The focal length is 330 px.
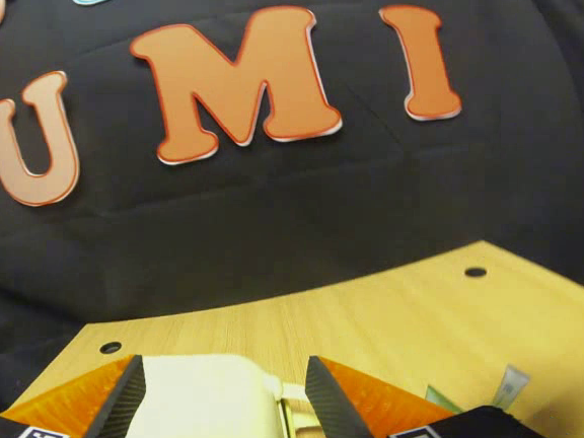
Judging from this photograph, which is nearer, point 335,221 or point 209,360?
point 209,360

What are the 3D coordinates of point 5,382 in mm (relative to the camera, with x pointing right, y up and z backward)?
(-790, -557, -542)

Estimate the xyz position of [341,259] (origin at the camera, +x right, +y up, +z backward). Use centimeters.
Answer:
(12.3, -11.0, -78.5)

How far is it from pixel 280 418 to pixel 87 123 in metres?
0.708

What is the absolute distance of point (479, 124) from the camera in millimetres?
707

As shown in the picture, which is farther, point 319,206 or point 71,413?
point 319,206

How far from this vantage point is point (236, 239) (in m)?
0.719

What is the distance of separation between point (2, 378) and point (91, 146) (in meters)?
0.816

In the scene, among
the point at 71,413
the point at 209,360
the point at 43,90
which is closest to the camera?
the point at 71,413

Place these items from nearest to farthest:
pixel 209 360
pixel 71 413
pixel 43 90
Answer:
1. pixel 71 413
2. pixel 209 360
3. pixel 43 90

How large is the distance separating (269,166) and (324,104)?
0.193 meters

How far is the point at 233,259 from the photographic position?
2.411ft

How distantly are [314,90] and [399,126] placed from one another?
21.8 cm

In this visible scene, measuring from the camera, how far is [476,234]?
0.789 metres

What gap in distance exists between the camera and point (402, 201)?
29.53 inches

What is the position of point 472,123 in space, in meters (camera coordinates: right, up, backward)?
(0.475, 0.269, -0.706)

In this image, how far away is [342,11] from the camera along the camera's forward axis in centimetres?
59.2

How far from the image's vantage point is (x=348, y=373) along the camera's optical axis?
0.434ft

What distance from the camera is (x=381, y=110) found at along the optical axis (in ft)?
2.226

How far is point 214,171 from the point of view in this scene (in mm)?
659

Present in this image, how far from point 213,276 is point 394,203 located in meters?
0.475

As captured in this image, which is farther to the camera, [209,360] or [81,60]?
[81,60]

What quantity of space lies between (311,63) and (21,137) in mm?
690
